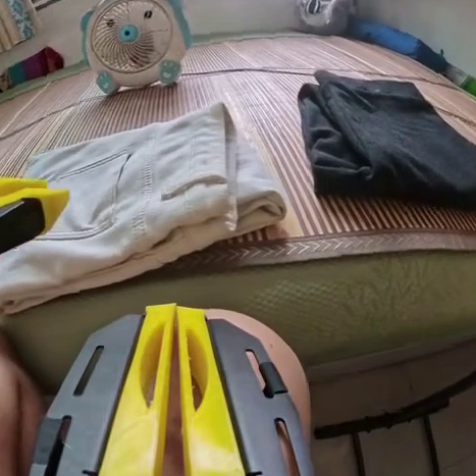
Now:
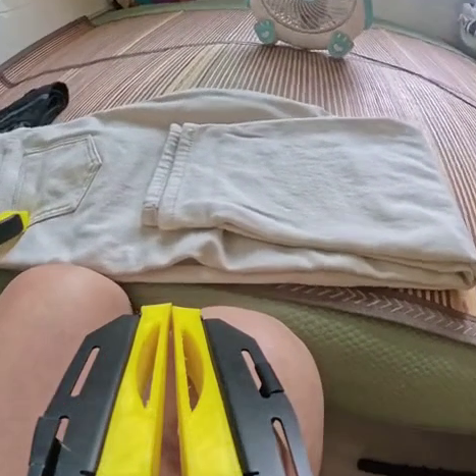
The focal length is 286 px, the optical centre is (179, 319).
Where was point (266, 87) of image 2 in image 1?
[103, 132]
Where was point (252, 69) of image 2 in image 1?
[93, 122]
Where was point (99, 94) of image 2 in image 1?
out of view
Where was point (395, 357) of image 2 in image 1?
[226, 299]
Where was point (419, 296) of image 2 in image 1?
[231, 241]
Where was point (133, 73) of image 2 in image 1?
[3, 154]
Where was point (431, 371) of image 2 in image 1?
[270, 299]
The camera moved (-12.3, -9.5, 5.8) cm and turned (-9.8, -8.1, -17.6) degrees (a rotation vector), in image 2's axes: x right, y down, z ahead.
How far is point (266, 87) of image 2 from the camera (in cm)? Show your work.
Match in image 1: (103, 132)
Lens distortion: too large to triangulate
Estimated depth: about 44.7 cm
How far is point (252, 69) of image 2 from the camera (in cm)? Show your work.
Match in image 1: (93, 122)
Lens distortion: too large to triangulate
Estimated depth: about 48.8 cm
